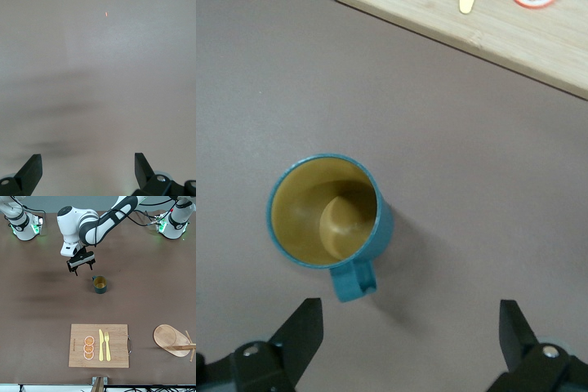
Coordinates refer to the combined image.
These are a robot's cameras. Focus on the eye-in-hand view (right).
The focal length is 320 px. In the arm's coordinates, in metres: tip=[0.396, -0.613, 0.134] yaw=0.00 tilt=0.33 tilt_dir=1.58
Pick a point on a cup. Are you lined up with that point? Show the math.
Cup: pixel (326, 212)
Going straight down, the gripper lands at: (421, 299)
Offset right in the image: about -0.094 m
Offset up in the image: about 0.085 m
Image right, in the arm's axes = (cos(yaw), sin(yaw)) = (cos(0.00), sin(0.00)) = (1.000, 0.000)
Image up, in the arm's axes = (-sin(yaw), cos(yaw)) = (0.000, 1.000)
Move = offset right * image right + offset up * image up = -0.094 * (1.000, 0.000) + 0.085 * (0.000, 1.000) = (-0.094, 0.085) m
Target = tip + move = (0.396, -0.613) + (-0.094, 0.085) = (0.302, -0.528) m
Length of the move = sqrt((-0.094)^2 + 0.085^2) = 0.127 m
Lined up (within 0.02 m)? 0.127 >= 0.02, so no
